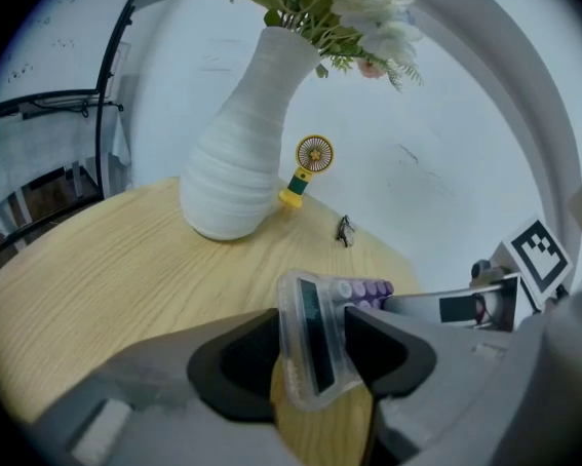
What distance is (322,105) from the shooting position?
30.4cm

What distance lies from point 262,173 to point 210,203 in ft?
0.168

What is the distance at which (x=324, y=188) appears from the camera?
403 mm

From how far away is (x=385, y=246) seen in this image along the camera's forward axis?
0.400 metres

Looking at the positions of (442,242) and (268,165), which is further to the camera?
(442,242)

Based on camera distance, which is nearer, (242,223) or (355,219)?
(242,223)

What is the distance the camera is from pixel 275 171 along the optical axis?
0.143 meters

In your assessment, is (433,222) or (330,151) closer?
(330,151)

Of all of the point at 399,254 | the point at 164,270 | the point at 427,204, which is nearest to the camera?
the point at 164,270

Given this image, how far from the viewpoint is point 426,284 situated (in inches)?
17.46

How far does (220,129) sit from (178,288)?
13.0 centimetres

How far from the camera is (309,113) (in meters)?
0.322

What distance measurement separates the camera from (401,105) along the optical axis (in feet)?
0.814

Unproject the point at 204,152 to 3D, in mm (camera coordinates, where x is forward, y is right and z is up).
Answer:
(109, -71, 64)

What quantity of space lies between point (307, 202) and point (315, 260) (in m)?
0.191

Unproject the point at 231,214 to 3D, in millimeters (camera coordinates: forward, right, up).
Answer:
(137, -54, 17)

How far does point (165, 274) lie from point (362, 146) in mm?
433

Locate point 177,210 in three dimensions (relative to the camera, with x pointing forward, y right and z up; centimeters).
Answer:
(16.6, -13.8, 2.6)

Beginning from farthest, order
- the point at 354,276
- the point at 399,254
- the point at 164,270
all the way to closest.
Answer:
the point at 399,254
the point at 354,276
the point at 164,270

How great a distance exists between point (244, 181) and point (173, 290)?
0.106 m

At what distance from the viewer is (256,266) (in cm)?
16.3

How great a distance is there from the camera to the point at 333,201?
0.414m

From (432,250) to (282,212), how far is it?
0.495 m
